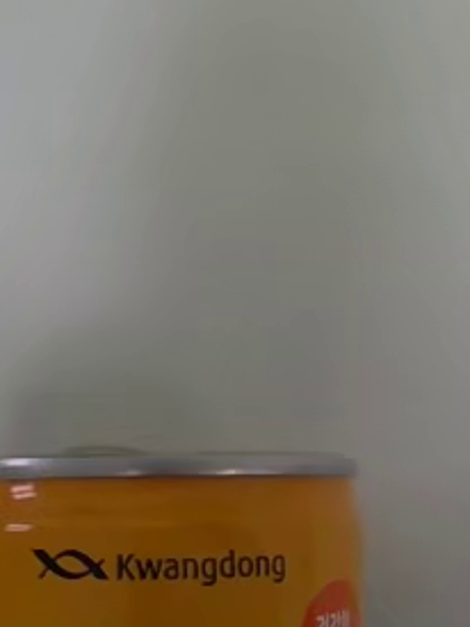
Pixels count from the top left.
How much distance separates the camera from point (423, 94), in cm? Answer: Around 15.6 cm
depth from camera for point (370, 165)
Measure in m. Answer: Around 0.154 m
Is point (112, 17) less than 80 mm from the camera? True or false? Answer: False
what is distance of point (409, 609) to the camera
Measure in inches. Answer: Around 5.4 in
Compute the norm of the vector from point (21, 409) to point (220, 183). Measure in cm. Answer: Around 5.0 cm
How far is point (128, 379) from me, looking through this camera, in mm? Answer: Around 146 mm
